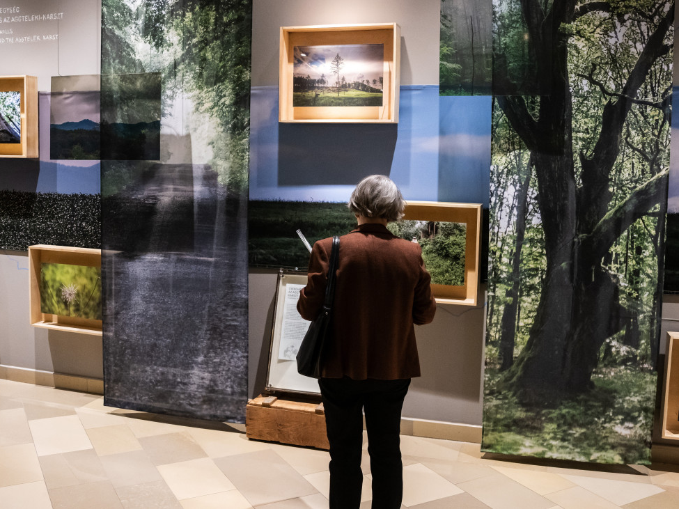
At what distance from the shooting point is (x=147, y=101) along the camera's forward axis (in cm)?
395

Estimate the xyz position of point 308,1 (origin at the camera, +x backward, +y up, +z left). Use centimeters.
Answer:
(-382, 154, 18)

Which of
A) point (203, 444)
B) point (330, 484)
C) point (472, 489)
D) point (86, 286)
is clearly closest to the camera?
point (330, 484)

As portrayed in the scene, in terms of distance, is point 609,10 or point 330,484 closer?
point 330,484

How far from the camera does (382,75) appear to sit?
3643 mm

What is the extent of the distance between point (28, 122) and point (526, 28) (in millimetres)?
3438

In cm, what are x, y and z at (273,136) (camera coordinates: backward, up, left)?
(-392, 73, 41)

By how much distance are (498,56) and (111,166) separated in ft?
8.05

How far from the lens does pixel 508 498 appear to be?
3044mm

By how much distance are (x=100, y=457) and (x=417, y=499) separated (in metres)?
1.75

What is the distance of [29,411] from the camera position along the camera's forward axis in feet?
13.9

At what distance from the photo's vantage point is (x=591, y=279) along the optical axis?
3.28m

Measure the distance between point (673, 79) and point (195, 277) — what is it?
9.70ft

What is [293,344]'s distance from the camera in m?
3.86

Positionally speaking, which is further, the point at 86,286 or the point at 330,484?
the point at 86,286

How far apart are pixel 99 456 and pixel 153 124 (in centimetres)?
198

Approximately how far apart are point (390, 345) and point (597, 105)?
6.11 ft

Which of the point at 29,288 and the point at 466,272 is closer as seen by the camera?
the point at 466,272

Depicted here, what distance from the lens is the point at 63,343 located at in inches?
186

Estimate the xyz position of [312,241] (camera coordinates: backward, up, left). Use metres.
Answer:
(-3.91, 0.08, 0.17)

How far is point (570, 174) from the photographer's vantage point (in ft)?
10.8

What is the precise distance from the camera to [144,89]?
395cm

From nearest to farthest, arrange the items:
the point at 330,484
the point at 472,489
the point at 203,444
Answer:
1. the point at 330,484
2. the point at 472,489
3. the point at 203,444
